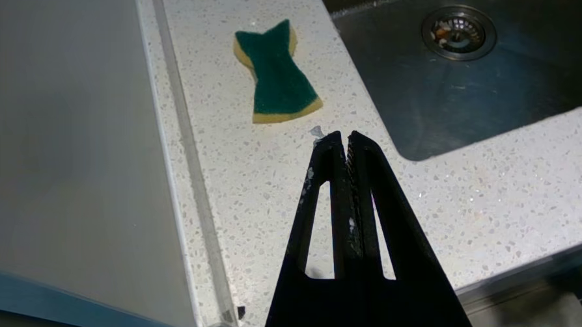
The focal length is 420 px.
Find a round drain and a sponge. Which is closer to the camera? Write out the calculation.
Round drain: pixel (457, 28), depth ≈ 67.5 cm
Sponge: pixel (286, 98), depth ≈ 35.4 cm
Comparison: 35.4 < 67.5
Closer to the camera: sponge
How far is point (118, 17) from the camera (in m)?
0.303
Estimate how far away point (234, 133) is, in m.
0.359
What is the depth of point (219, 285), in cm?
28.0
